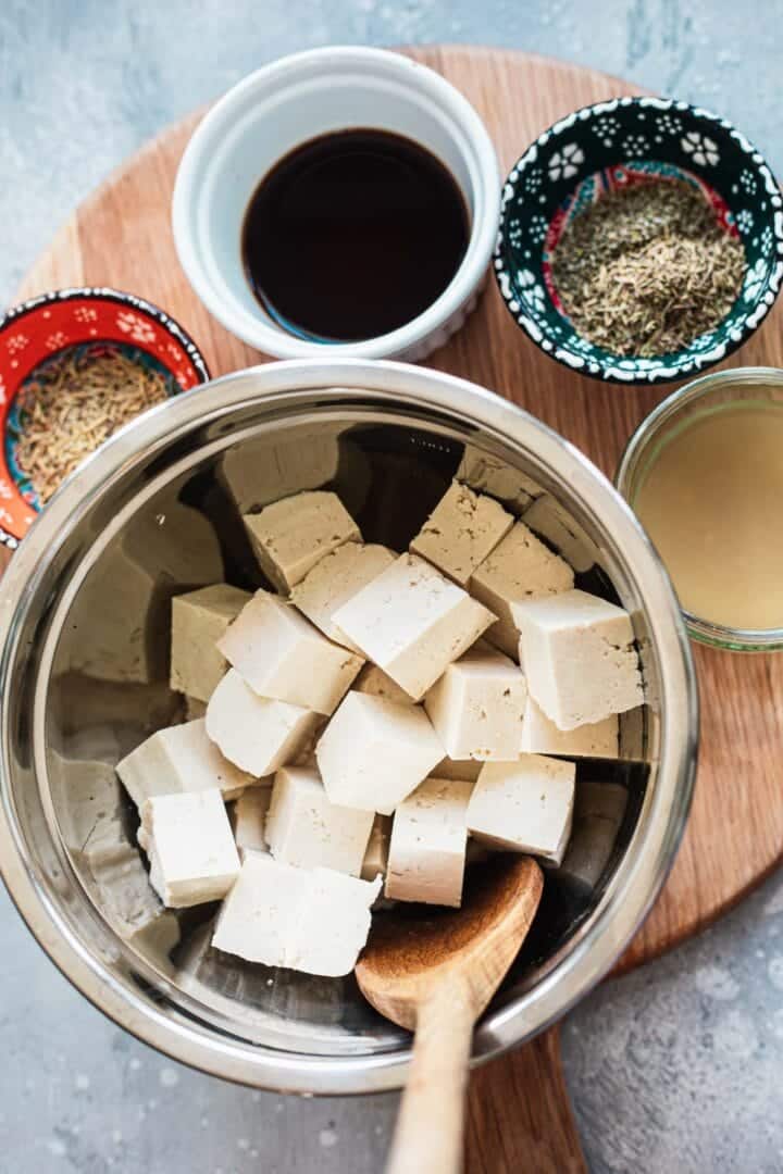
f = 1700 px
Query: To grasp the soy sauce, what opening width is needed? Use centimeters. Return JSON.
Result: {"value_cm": 7.1}
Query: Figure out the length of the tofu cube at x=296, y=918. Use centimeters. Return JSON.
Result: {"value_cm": 4.0}
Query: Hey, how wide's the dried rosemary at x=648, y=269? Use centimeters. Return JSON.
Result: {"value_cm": 5.5}
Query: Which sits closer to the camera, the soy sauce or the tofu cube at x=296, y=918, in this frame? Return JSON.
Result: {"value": "tofu cube"}
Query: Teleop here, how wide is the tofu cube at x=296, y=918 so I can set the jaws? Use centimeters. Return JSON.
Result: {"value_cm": 2.7}
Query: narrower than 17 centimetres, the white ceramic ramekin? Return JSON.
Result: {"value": true}
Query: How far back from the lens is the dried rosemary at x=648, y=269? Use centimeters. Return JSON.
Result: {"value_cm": 50.0}
